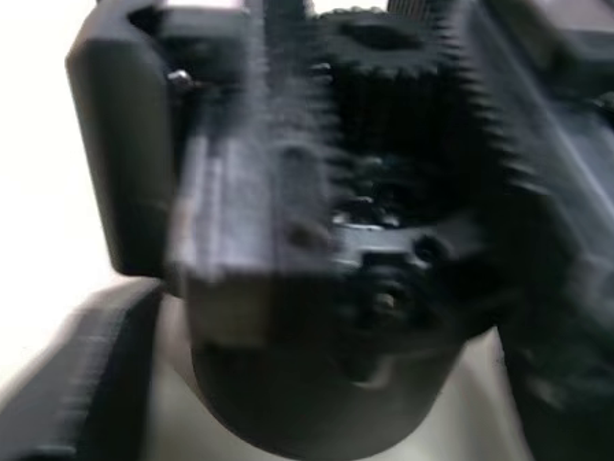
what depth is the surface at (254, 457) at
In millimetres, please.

The depth is 87 millimetres.

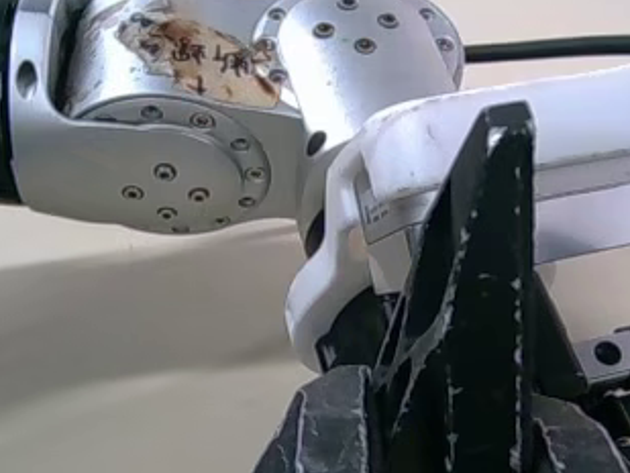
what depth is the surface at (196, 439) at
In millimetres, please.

The depth is 217 millimetres.

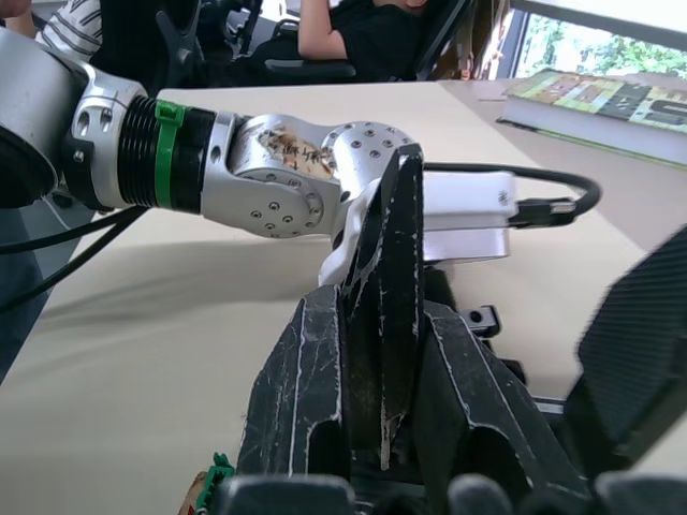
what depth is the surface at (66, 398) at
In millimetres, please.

The depth is 197 millimetres.

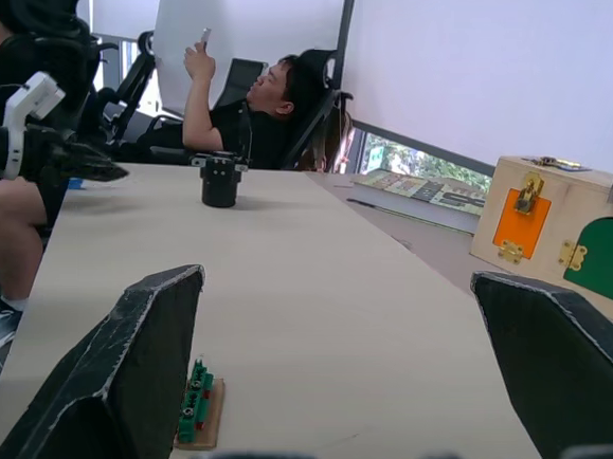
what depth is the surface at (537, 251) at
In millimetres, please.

The depth is 458 millimetres.

